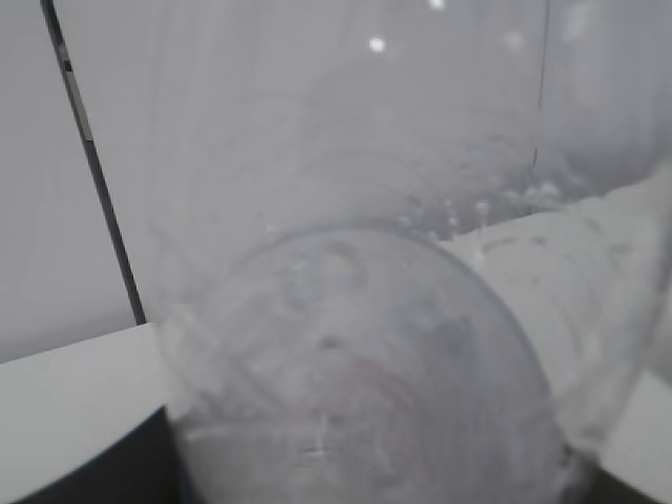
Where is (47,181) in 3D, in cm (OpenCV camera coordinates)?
(-18.3, -3.4, 33.0)

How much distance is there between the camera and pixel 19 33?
0.289m

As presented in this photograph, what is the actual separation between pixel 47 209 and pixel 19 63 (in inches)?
3.60

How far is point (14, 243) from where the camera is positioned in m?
0.340

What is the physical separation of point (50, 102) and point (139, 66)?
5.6cm

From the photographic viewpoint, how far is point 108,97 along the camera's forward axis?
1.061 ft

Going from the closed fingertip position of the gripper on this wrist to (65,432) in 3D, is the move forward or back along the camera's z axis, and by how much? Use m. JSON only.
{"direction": "forward", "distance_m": 0.177}

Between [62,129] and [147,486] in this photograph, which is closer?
[147,486]

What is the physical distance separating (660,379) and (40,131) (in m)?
0.399

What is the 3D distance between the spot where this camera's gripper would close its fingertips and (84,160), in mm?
279

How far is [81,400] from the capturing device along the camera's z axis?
319 mm

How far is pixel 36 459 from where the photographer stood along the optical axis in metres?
0.282

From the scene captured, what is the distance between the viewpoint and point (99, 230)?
1.174 feet

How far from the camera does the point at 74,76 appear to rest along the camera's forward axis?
12.19 inches

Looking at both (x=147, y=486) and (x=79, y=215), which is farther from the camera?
(x=79, y=215)

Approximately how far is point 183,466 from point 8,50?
0.304m

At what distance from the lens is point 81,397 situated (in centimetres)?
32.2

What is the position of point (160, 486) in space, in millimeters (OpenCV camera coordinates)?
(-23, 32, 67)

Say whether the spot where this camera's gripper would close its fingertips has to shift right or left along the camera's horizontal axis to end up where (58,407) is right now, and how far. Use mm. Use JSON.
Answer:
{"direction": "left", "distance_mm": 170}

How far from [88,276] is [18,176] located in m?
0.084

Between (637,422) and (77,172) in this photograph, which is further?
(77,172)

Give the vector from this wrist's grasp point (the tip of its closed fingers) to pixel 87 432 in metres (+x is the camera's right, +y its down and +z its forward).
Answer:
(-0.144, 0.081, 0.176)

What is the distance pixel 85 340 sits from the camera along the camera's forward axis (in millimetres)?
391

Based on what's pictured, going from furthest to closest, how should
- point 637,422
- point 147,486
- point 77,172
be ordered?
point 77,172, point 637,422, point 147,486

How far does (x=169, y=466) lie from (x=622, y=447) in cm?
26.8

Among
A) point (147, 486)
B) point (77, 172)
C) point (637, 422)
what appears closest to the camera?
point (147, 486)

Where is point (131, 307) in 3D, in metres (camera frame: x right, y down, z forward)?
(-0.155, 0.055, 0.395)
